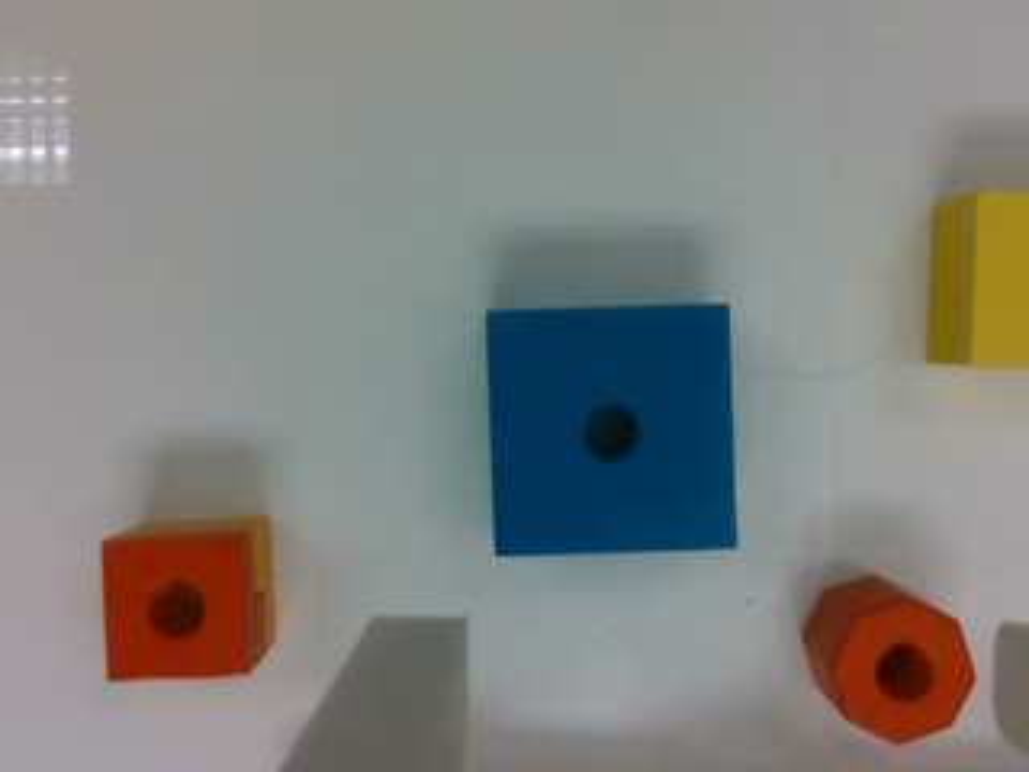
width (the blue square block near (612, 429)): 7 cm
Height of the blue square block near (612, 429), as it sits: 3 cm
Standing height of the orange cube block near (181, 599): 3 cm
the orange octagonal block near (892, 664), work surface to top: 3 cm
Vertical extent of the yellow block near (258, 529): 2 cm
